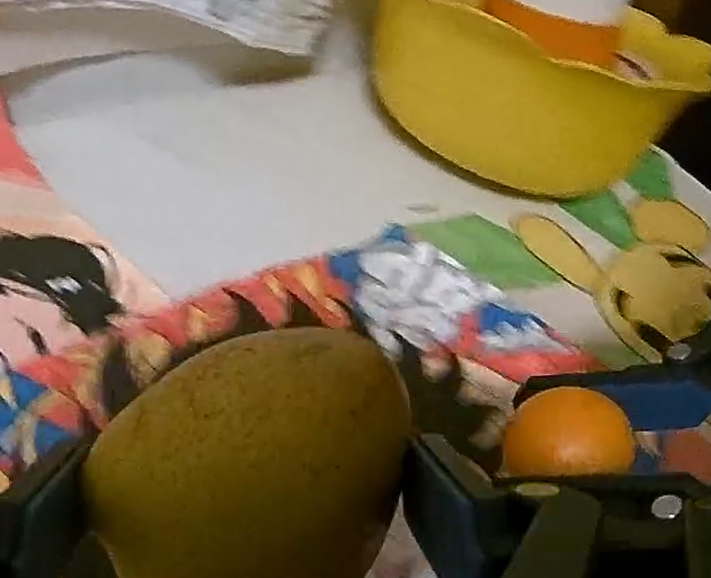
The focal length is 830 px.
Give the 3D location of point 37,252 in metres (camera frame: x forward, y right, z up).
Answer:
(0.306, -0.125, 0.014)

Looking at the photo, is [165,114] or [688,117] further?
[688,117]

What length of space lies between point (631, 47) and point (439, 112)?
15.4 centimetres

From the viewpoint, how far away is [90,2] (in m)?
0.338

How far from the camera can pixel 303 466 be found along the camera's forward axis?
130 millimetres

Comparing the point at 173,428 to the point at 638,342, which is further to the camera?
the point at 638,342

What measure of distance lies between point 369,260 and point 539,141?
4.74 inches

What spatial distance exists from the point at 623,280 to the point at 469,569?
1.101 feet

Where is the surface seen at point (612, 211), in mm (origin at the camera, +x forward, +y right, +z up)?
(473, 155, 45)

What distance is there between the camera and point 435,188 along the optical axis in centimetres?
43.6

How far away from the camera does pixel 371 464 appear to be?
0.137 m

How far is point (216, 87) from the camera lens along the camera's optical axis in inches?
17.80

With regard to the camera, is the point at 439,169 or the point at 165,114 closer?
the point at 165,114

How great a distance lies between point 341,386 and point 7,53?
0.277 metres

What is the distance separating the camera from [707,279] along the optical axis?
0.445m

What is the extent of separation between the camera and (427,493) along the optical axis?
0.133 metres

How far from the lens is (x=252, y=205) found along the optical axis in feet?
1.229
